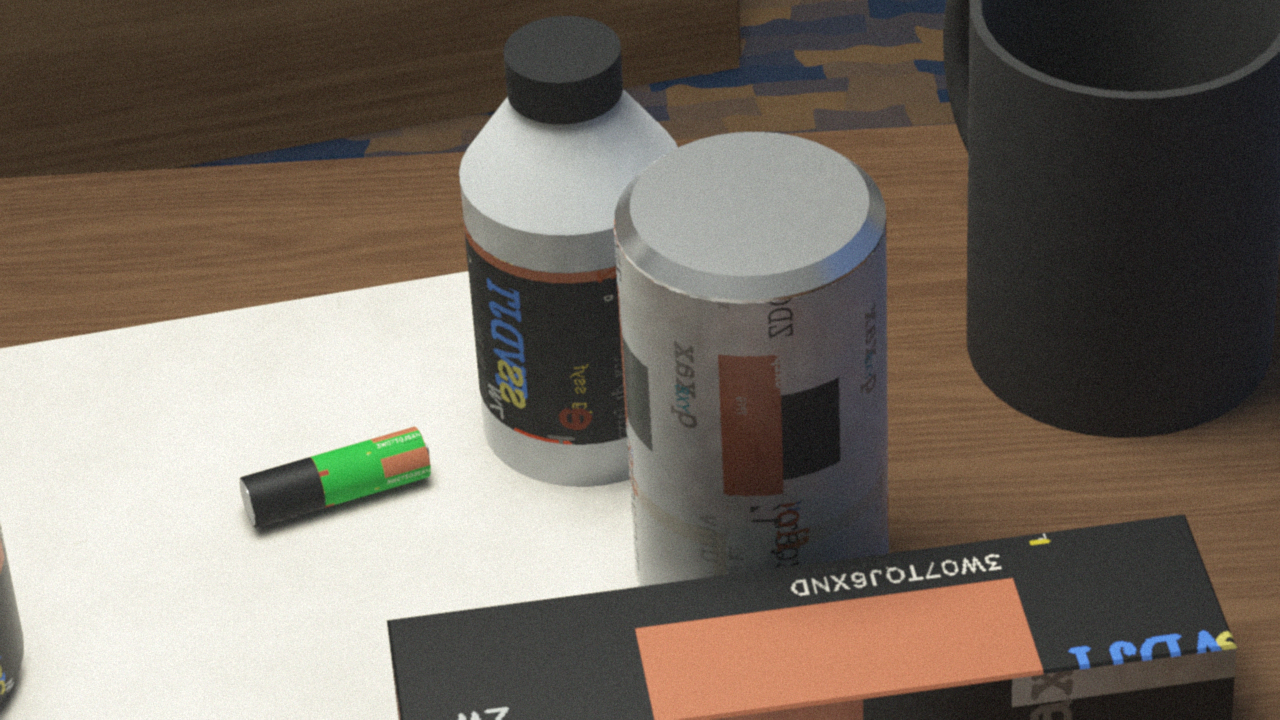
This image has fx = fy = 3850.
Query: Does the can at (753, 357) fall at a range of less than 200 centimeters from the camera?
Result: Yes
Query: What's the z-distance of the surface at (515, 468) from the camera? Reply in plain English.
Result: 104.4 centimeters or so.
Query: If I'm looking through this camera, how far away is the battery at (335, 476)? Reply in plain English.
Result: Roughly 102.8 centimeters.
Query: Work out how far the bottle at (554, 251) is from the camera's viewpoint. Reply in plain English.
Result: Roughly 98.8 centimeters from the viewpoint.
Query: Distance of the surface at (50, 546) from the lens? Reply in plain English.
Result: Estimated at 103.0 centimeters.
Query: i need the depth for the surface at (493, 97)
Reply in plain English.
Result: I'd say 224.9 centimeters.
